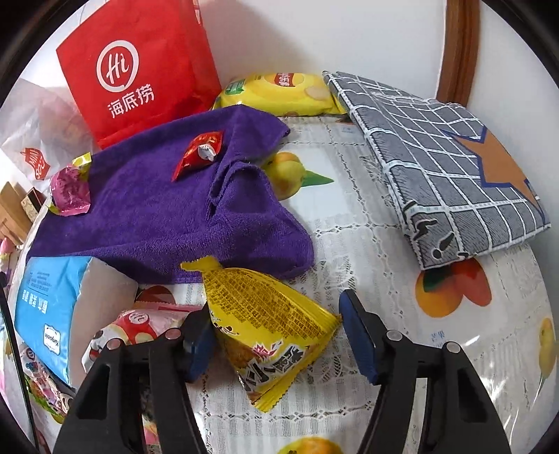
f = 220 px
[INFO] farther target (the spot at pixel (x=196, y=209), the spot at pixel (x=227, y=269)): The spot at pixel (x=196, y=209).
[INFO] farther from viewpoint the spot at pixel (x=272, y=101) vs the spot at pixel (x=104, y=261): The spot at pixel (x=272, y=101).
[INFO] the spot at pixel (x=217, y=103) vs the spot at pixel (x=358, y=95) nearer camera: The spot at pixel (x=358, y=95).
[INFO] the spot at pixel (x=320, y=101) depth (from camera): 25 centimetres.
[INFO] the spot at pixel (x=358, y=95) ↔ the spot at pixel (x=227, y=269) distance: 23 centimetres.
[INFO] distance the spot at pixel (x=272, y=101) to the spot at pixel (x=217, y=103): 8 centimetres.
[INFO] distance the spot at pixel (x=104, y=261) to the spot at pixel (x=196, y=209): 9 centimetres.
